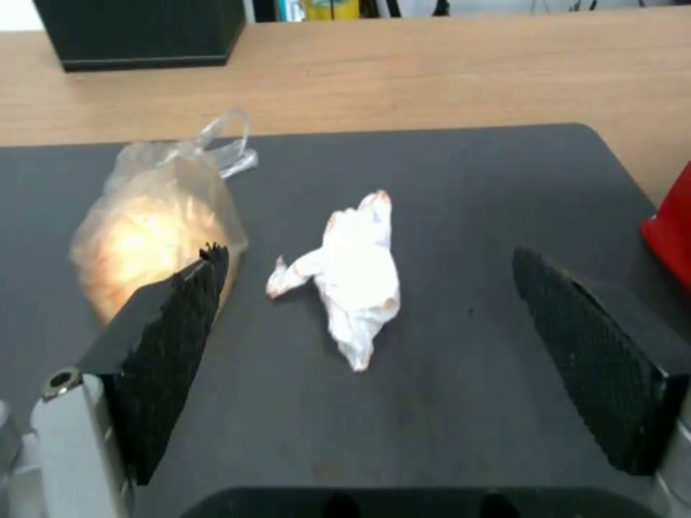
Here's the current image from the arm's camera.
### Need to know the nearer one: point (443, 234) or the crumpled white tissue at (355, 273).
Between point (443, 234) and the crumpled white tissue at (355, 273), the one more in the foreground is the crumpled white tissue at (355, 273).

### Need to know the nearer one: point (366, 265) or point (497, 69).
Between point (366, 265) and point (497, 69), the one more in the foreground is point (366, 265).

### Need to know the nearer one: point (517, 145) or point (445, 405).
Between point (517, 145) and point (445, 405), the one more in the foreground is point (445, 405).

### Need to know the nearer one: point (273, 68) or point (402, 229).
Between point (273, 68) and point (402, 229), the one more in the foreground is point (402, 229).

### If you stretched a string from point (402, 229) straight to the crumpled white tissue at (355, 273), how long would it be?
The vector from point (402, 229) to the crumpled white tissue at (355, 273) has a length of 68 mm.

